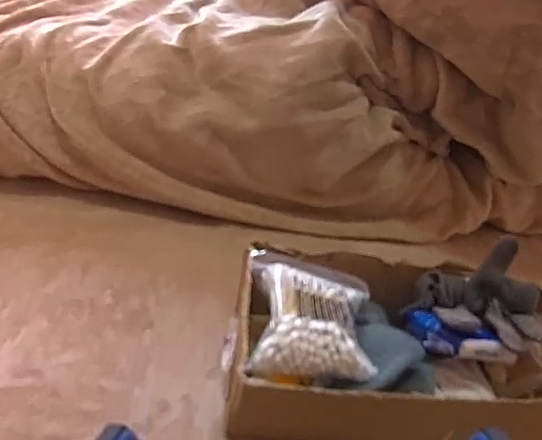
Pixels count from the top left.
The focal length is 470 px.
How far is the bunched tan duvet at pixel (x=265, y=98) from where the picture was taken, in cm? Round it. The bunched tan duvet at pixel (x=265, y=98) sits about 43cm away.
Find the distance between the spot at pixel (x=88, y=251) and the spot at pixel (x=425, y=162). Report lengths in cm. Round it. Somewhere around 36cm.
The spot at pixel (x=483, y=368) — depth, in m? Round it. Around 0.31m.
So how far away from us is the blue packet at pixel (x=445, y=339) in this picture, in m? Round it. The blue packet at pixel (x=445, y=339) sits about 0.28m away.
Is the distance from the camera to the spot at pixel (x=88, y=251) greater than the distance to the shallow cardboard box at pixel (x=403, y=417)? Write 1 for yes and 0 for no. 1
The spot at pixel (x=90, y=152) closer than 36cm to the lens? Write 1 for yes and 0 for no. 0
